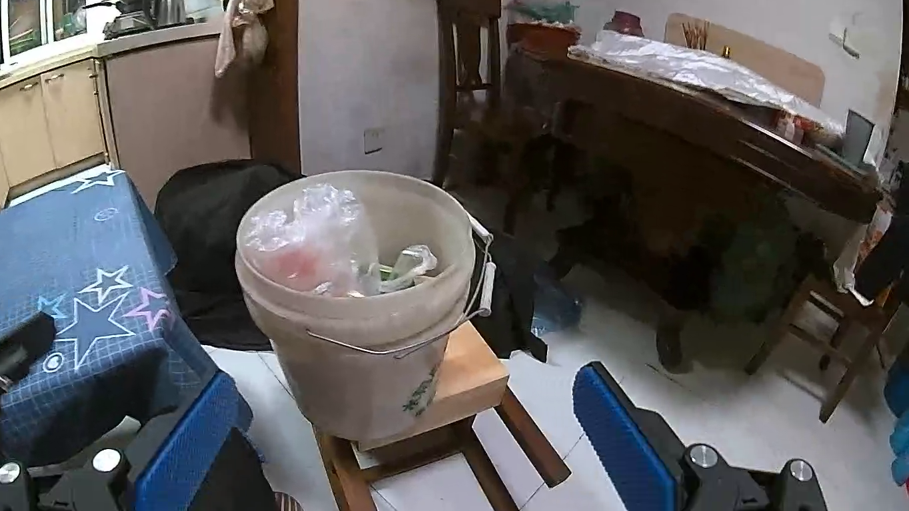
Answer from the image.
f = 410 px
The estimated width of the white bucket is 20.1 centimetres.
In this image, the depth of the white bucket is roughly 39.7 centimetres.
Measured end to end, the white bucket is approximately 32.7 centimetres.
